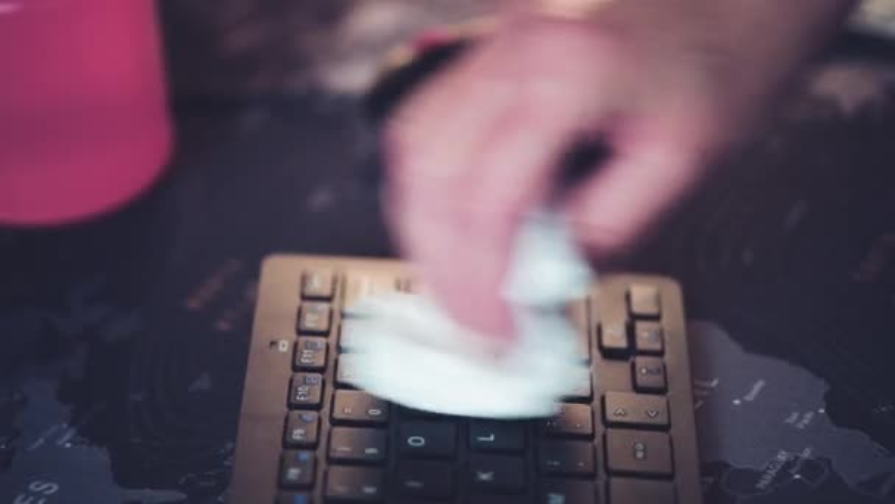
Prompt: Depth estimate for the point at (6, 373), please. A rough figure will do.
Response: ~45 cm

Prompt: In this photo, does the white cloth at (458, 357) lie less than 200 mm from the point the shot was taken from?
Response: no

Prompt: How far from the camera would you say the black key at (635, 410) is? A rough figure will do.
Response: ~43 cm

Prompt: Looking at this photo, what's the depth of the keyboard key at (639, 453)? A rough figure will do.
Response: ~42 cm

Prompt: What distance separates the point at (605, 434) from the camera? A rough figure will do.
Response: ~42 cm

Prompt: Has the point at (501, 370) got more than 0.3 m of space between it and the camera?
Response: yes

